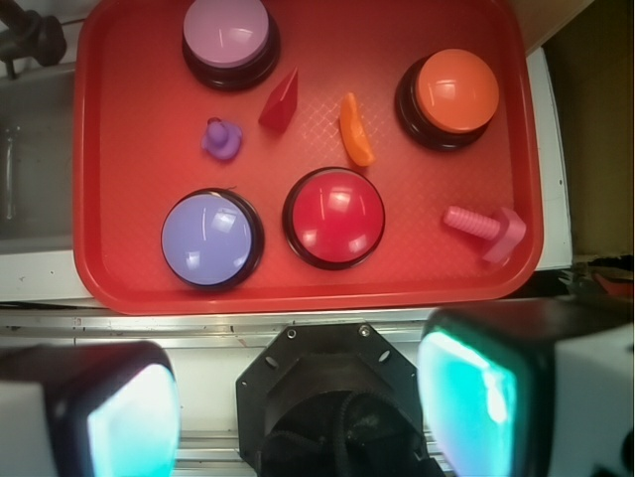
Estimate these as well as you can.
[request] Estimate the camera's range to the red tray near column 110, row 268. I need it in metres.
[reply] 0.276 metres.
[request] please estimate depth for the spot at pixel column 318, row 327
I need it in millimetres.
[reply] 266 millimetres.
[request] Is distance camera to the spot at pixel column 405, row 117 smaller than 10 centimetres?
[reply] Nope.
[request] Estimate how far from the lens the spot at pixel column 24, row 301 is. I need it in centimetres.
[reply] 27.4 centimetres.
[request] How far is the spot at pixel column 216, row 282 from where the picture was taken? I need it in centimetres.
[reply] 25.3 centimetres.
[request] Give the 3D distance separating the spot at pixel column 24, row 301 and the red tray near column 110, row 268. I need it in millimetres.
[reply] 90 millimetres.
